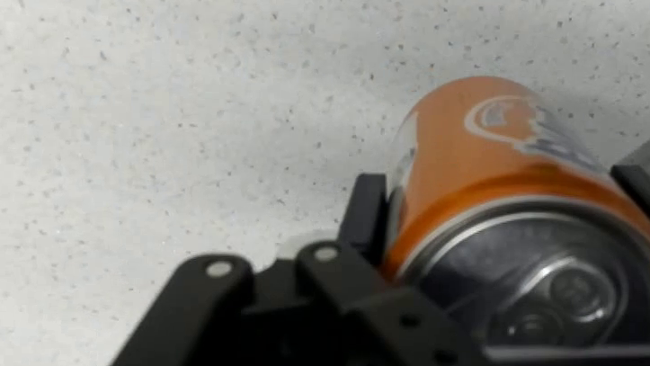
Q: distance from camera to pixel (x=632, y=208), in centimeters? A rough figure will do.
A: I'd estimate 13cm.
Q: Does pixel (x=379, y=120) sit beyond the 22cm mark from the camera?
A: Yes.
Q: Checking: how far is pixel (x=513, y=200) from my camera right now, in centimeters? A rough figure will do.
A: Around 12cm.
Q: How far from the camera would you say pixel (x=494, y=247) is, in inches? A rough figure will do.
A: It's 5in away.
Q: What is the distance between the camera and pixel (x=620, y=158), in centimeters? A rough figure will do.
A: Close to 30cm.
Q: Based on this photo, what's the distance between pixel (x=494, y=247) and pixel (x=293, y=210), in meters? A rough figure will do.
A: 0.21m
